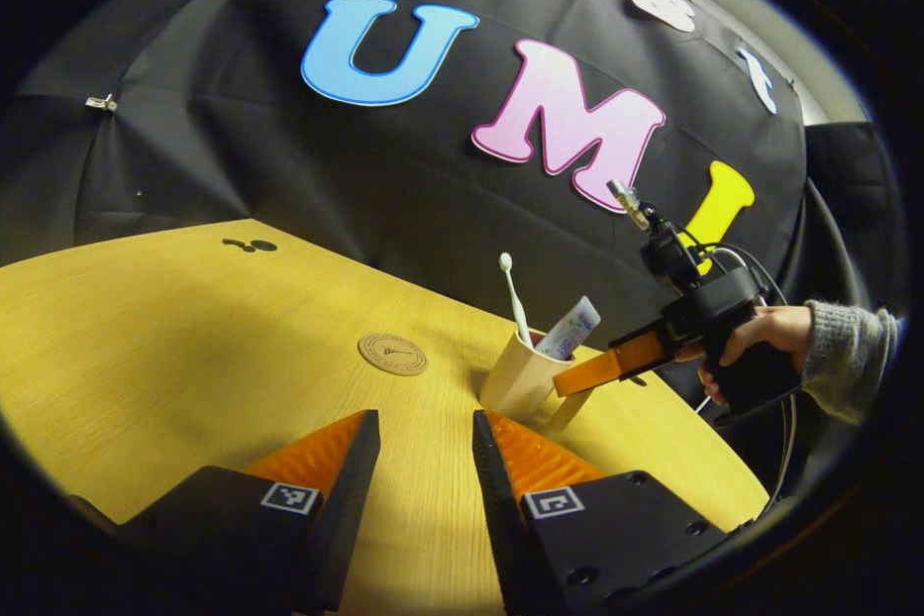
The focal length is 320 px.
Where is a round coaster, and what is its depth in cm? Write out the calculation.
Location: (387, 352)
Endpoints: (358, 341), (426, 366)
Span in pixels = sqrt((426 - 358)^2 + (366 - 341)^2) = 72 px
Physical span: about 9.5 cm
Distance from the camera = focal length * physical span / span in pixels = 320 * 9.5 / 72 = 42.2 cm
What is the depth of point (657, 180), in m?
0.517
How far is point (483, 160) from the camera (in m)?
0.545
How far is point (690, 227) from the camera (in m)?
0.544
